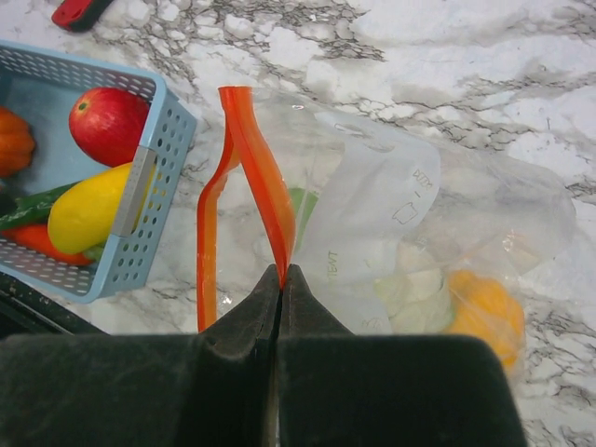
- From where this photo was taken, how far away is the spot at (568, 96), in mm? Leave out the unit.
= 320
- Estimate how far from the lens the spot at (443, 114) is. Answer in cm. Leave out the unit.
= 34.2
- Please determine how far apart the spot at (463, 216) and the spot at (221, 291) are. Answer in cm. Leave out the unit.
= 24.1
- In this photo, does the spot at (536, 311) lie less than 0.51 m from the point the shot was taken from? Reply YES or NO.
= YES.
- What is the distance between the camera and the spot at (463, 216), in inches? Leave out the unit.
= 12.7
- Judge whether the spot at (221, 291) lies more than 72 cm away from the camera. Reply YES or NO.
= NO.
